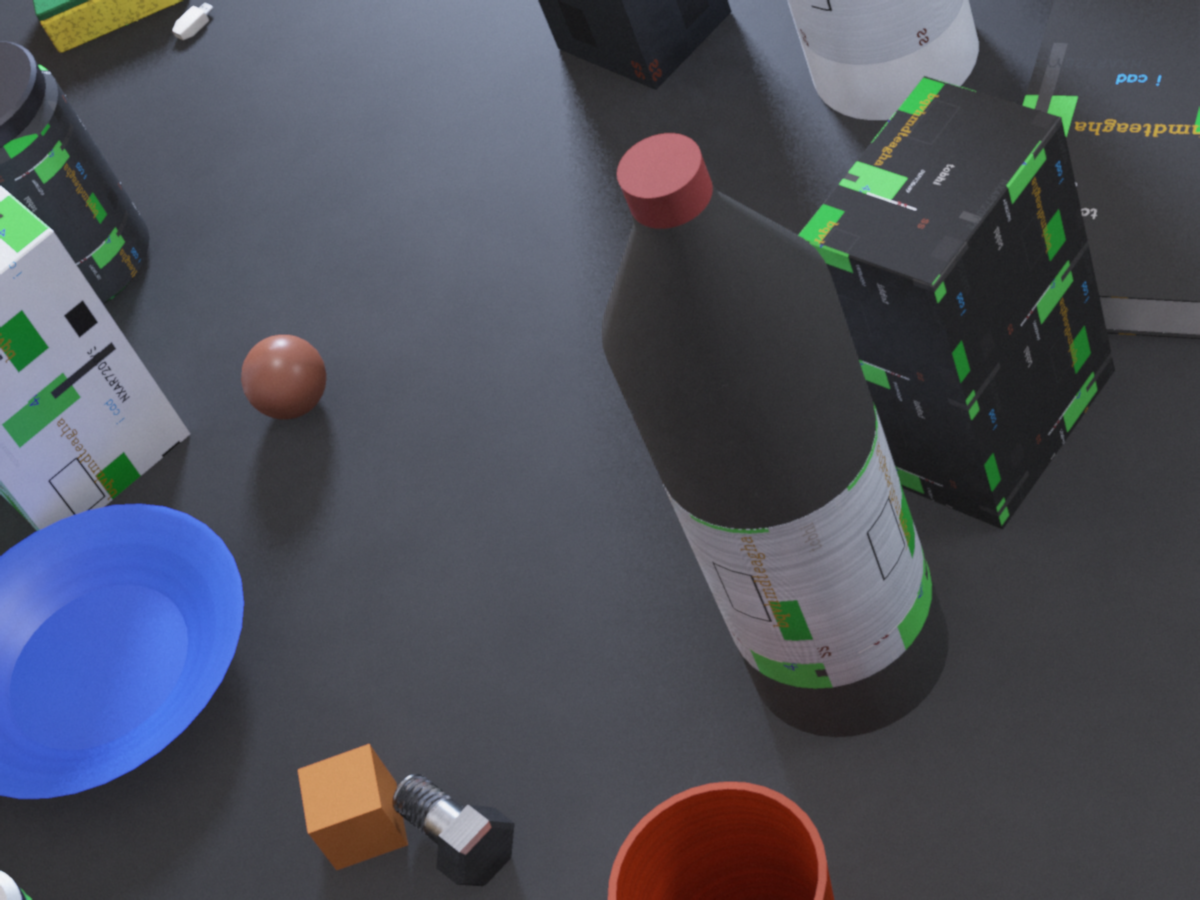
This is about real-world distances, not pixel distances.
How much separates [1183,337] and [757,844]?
1.113ft

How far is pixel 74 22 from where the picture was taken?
150.8 cm

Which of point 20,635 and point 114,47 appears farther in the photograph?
point 114,47

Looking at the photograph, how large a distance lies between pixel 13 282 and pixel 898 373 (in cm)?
41.9

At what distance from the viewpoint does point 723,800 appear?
0.954m

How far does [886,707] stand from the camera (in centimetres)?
105.9

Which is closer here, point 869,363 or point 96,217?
point 869,363

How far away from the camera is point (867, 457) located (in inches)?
37.82

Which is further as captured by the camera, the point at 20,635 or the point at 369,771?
the point at 20,635

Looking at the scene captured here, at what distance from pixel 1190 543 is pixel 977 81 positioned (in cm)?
31.3

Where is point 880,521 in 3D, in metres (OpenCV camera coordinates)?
(0.110, 0.028, 0.985)

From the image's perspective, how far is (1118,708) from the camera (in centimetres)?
104.2

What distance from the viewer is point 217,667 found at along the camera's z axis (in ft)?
3.837

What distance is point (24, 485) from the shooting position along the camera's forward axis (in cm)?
124.0

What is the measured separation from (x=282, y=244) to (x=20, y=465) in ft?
0.686

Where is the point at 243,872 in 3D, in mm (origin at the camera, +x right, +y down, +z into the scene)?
(-159, 188, 1120)

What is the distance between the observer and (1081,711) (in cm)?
104.6
